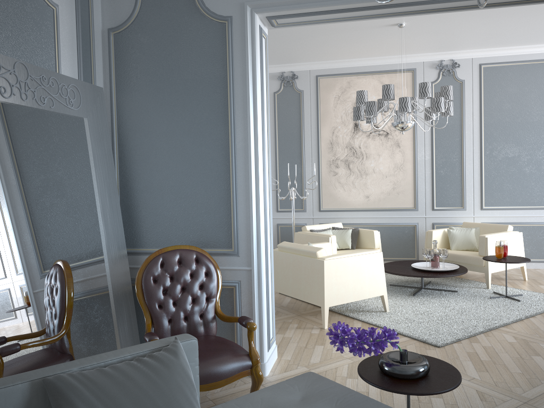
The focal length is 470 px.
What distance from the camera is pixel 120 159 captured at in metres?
3.01

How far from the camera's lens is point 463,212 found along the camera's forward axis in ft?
19.8

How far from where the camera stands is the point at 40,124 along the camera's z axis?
7.62ft

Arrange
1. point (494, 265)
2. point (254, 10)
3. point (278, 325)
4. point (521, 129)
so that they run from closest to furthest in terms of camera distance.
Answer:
point (254, 10), point (278, 325), point (494, 265), point (521, 129)

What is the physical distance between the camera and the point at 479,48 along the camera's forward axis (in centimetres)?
578

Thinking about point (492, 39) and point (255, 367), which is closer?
point (255, 367)

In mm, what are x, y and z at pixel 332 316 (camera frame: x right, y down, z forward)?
(525, 1046, 4069)

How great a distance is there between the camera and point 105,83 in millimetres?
3009

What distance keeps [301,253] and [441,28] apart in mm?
2877

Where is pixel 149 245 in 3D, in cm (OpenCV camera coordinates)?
(-78, 32, 299)

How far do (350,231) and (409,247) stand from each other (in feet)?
3.19

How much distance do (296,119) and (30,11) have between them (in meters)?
4.35

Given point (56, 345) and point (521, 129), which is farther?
point (521, 129)

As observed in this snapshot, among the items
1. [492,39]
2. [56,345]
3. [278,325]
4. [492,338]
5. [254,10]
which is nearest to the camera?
[56,345]

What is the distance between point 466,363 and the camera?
2.99 m

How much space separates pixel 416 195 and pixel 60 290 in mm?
4831

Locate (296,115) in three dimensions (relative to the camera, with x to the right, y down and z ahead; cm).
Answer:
(34, -110, 642)

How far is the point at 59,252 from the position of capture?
2.33 metres

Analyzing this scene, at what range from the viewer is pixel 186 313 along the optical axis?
2632 millimetres

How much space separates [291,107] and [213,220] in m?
3.84

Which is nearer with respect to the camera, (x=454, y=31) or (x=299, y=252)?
(x=299, y=252)

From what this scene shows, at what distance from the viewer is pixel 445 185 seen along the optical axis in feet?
19.9

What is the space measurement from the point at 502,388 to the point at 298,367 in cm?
118
